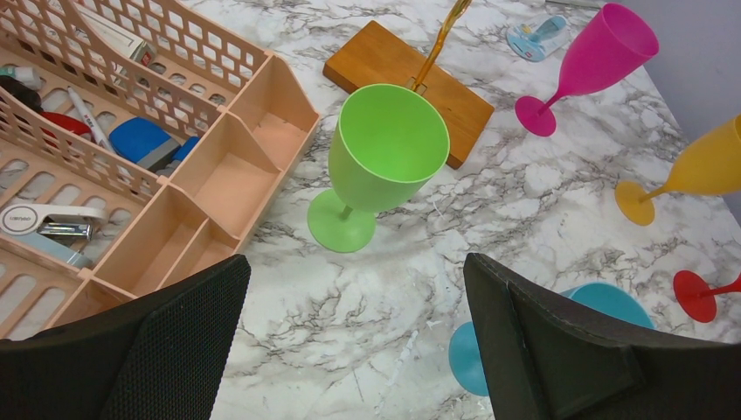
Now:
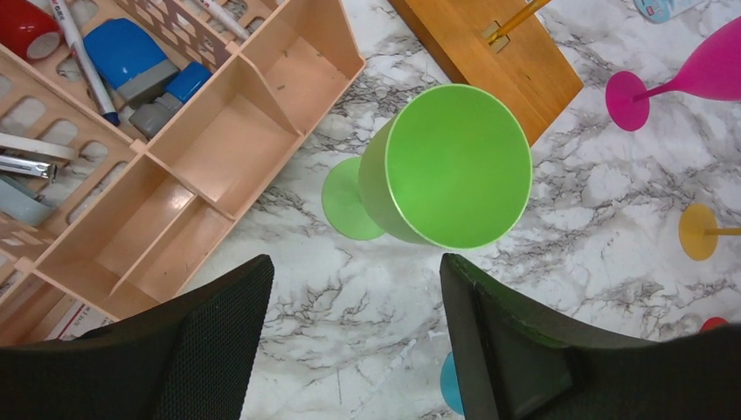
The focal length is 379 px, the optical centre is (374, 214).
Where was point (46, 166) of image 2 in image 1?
[86, 226]
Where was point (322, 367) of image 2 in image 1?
[339, 369]
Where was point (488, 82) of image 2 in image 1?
hidden
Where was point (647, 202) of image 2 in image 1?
[582, 186]
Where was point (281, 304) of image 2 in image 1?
[291, 317]
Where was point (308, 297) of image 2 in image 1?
[313, 307]
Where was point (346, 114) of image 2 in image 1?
[314, 159]
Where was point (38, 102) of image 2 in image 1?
[74, 188]
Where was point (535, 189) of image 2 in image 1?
[483, 191]
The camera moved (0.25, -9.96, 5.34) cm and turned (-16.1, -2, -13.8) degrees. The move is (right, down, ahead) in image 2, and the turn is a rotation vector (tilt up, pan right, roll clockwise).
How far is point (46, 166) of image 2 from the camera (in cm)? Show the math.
Same point in image 1: (86, 226)
Lens distortion: small
Without the rotation = (86, 226) rotated by (16.1, 2, 13.8) degrees = (109, 49)
Shift in y = 49 − 166 = -117 px
Pixels from centre = 49 − 214 = -165 px
Depth = (focal length × move down − pixels from centre × move ahead) ÷ shift = (379 × (-9.96) − (-165) × 5.34) ÷ (-117) = (-3774.84 − (-881.1)) ÷ (-117) = -2893.74 ÷ (-117) = 24.7 cm
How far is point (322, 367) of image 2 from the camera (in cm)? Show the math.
Same point in image 1: (339, 369)
Lens distortion: small
Without the rotation = (339, 369) rotated by (16.1, 2, 13.8) degrees = (333, 245)
Shift in y = 245 − 367 = -122 px
Pixels from centre = 245 − 214 = 31 px
Depth = (focal length × move down − pixels from centre × move ahead) ÷ shift = (379 × (-9.96) − 31 × 5.34) ÷ (-122) = (-3774.84 − 165.54) ÷ (-122) = -3940.38 ÷ (-122) = 32.3 cm
